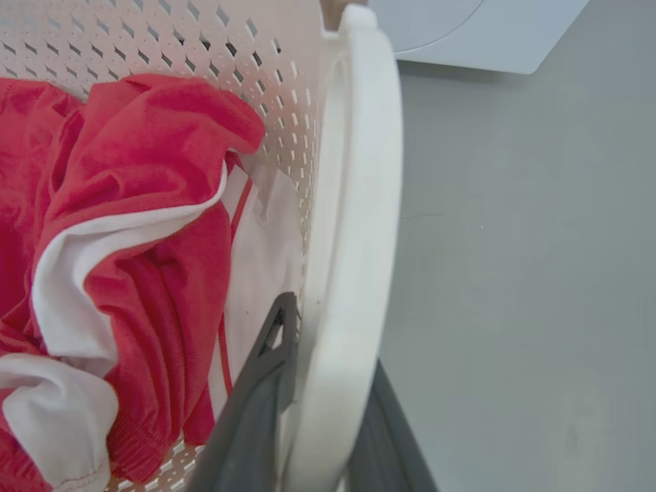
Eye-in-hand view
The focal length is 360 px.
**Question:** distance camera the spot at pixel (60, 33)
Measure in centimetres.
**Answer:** about 14.0cm

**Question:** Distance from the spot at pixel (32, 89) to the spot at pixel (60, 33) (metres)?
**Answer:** about 0.039m

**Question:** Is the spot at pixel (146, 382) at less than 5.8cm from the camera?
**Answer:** no

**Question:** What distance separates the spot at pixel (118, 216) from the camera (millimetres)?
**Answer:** about 104mm

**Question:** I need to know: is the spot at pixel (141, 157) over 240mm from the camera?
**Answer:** no

